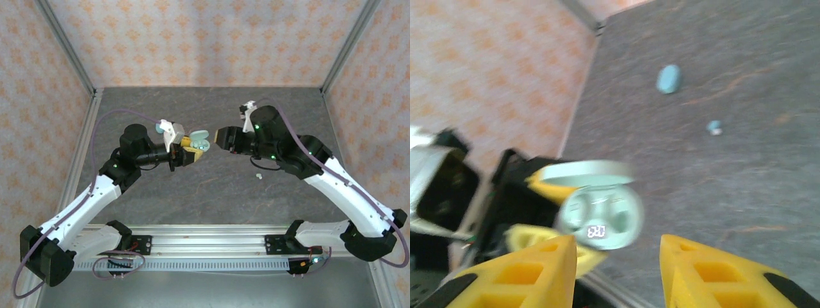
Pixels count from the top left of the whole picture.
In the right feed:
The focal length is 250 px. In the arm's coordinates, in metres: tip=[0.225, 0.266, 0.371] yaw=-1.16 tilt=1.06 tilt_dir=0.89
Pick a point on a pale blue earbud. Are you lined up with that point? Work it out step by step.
Pale blue earbud: at (714, 127)
Where the gripper would land, going straight down: (782, 260)
Offset right in the picture ≈ -0.052 m
Offset up in the picture ≈ 0.221 m
Picture right, in the arm's axes = (cos(yaw), sin(yaw)) = (cos(-1.16), sin(-1.16)) = (0.399, -0.917)
Picture up, in the arm's axes = (-sin(yaw), cos(yaw)) = (0.917, 0.399)
Move = offset right × picture right + offset up × picture up = -0.052 × (0.399, -0.917) + 0.221 × (0.917, 0.399) = (0.182, 0.136) m
Target = tip + move = (0.225, 0.266) + (0.182, 0.136) = (0.407, 0.402) m
Distance to move = √(0.182² + 0.136²) = 0.227 m
Lined up (within 0.02 m)? 0.227 ≥ 0.02, so no
